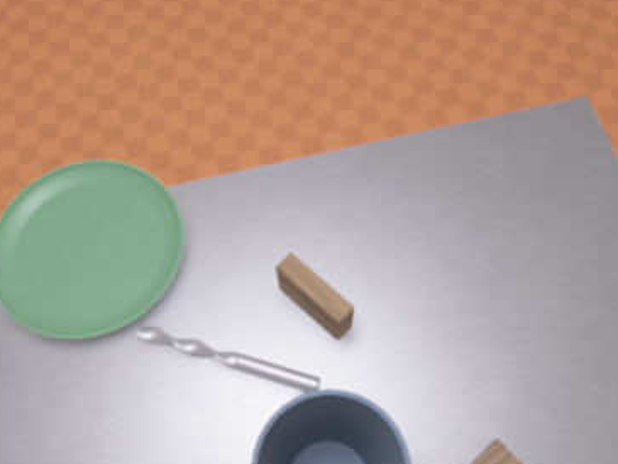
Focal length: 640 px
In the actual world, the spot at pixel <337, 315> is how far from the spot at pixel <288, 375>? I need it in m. 0.055 m
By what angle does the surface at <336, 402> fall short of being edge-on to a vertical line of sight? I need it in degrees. 9 deg
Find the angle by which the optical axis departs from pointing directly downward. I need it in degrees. 26 deg
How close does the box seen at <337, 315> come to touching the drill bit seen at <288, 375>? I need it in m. 0.029 m
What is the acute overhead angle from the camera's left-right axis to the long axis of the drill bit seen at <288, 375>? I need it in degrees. 17 deg
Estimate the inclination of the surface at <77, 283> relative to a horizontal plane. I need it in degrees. 0 deg
